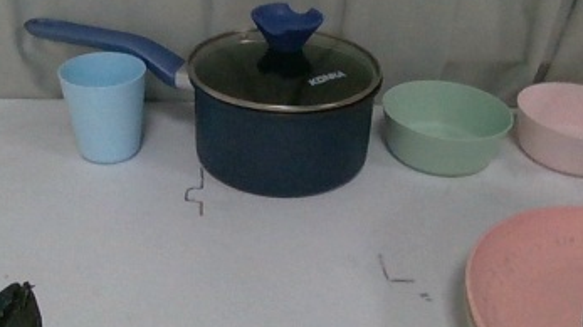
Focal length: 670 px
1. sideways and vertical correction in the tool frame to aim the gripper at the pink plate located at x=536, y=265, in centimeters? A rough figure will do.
It's 21 cm to the right and 24 cm down.
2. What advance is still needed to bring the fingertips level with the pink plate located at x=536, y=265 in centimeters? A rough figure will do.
Roughly 29 cm ahead of the tips.
